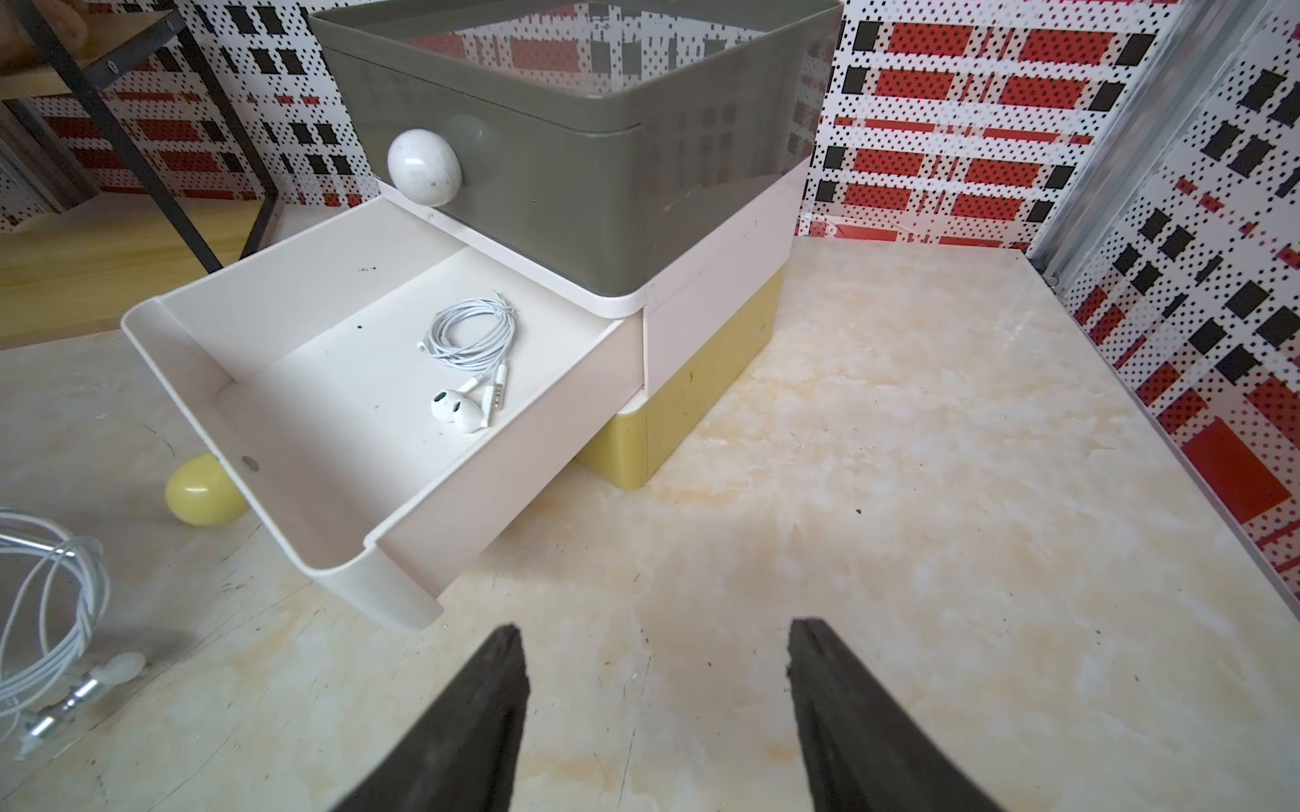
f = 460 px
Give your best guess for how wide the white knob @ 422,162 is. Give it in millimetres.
29 mm
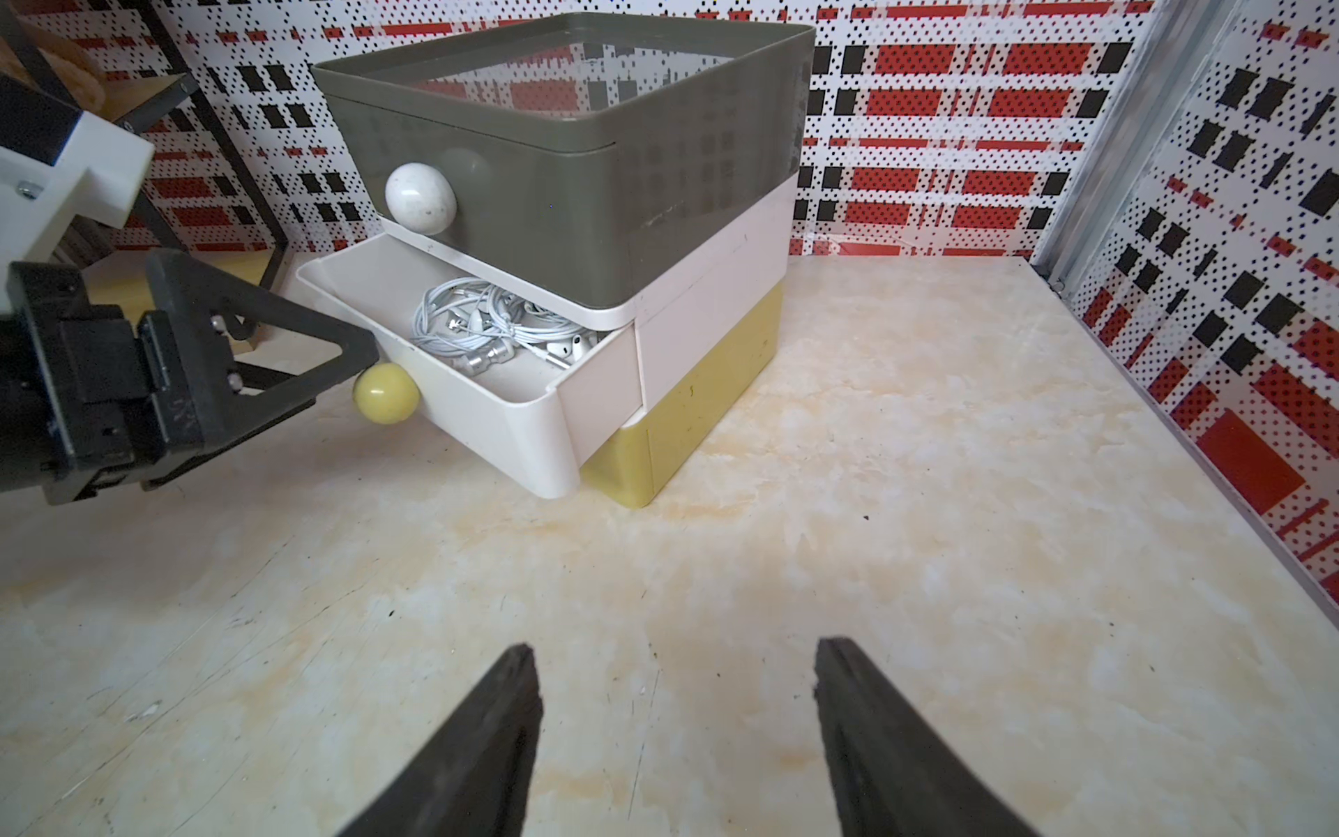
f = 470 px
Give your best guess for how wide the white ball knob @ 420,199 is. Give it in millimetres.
28 mm
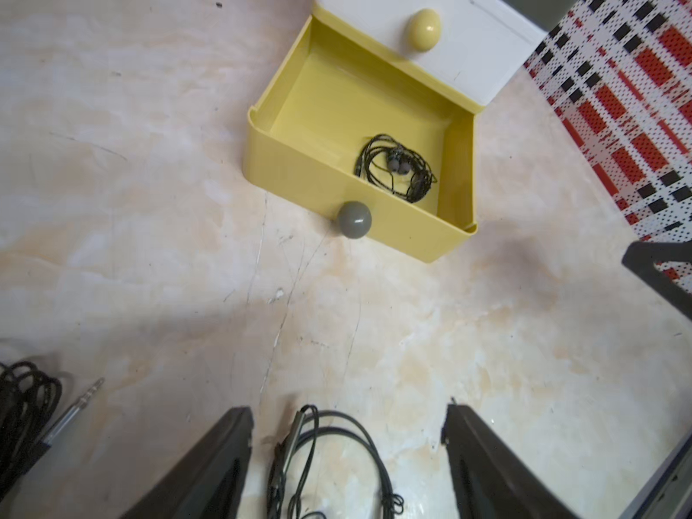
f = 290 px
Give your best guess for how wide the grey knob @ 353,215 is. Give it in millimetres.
27 mm
